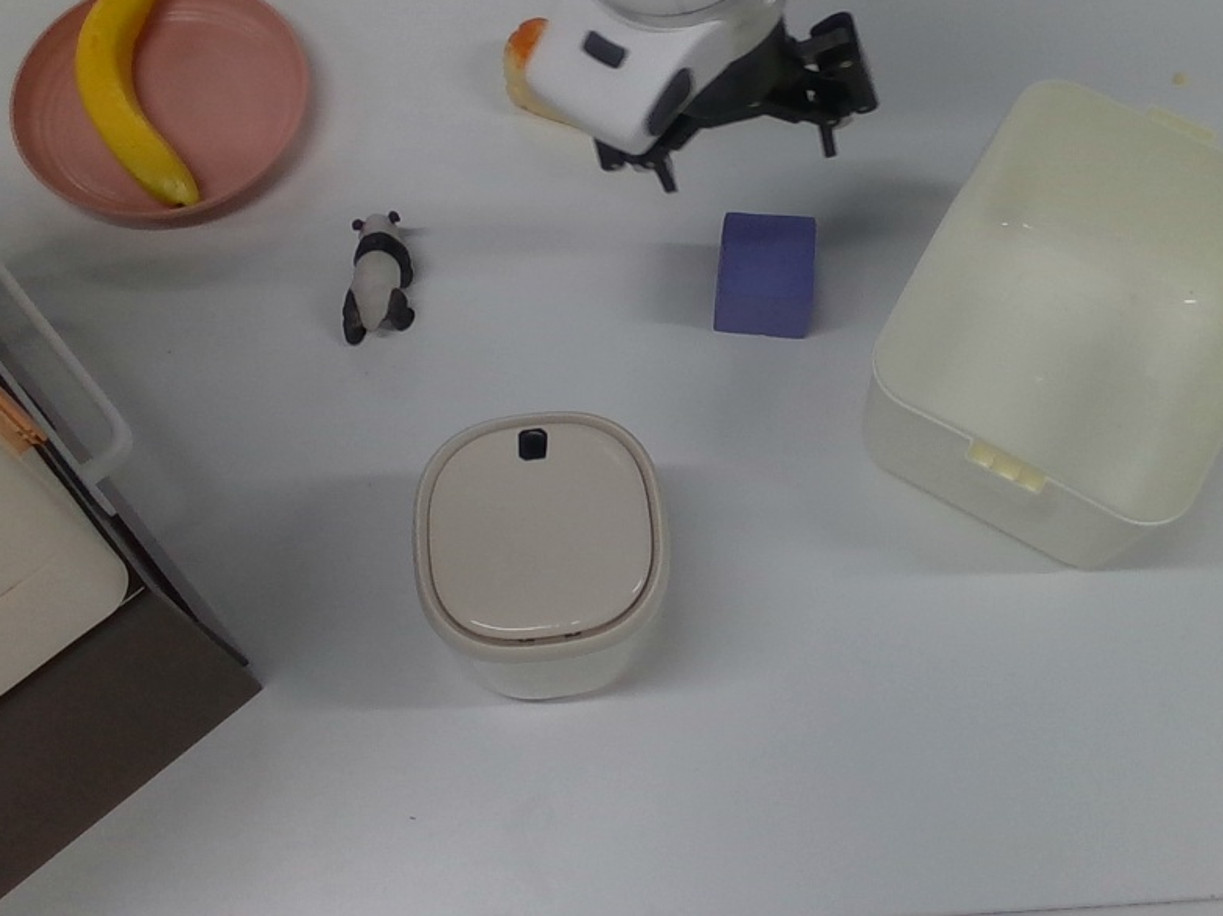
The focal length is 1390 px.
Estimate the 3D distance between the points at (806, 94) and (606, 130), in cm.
16.8
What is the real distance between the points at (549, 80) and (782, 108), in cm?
15.5
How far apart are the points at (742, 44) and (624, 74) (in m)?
0.058
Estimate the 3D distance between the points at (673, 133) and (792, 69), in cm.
7.1
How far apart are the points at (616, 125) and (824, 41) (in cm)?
15.2
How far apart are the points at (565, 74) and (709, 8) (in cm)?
6.9
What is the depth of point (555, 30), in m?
0.606
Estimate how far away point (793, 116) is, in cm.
72.6
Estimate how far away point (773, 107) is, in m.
0.714
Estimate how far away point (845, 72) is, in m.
0.702
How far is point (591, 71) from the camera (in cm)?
59.8
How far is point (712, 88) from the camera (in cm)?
65.2
